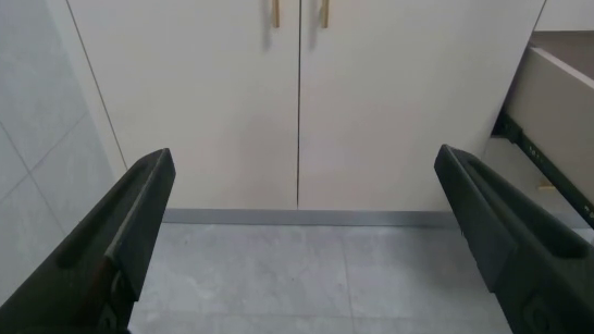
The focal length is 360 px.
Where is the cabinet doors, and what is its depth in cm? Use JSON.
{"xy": [370, 83], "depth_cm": 68.9}
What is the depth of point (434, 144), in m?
0.773
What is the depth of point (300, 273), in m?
0.910
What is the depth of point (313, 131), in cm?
76.9
